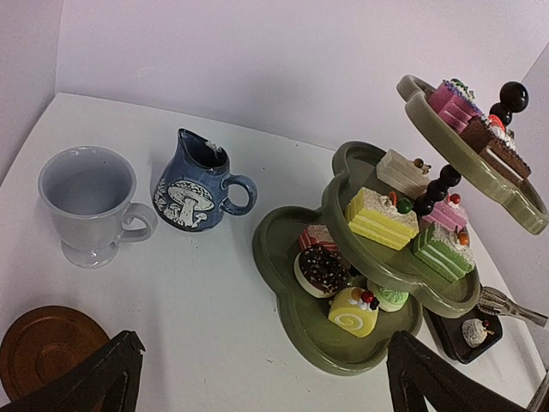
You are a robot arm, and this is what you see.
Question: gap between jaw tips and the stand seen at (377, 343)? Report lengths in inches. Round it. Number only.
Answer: 12

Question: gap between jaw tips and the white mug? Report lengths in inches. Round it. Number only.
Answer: 10

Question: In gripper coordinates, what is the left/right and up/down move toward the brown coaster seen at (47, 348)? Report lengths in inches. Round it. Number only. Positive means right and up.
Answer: -7, -4

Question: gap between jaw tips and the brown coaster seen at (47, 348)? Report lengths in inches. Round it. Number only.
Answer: 8

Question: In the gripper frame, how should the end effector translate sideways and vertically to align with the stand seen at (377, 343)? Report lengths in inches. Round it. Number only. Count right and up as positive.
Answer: 6, -8

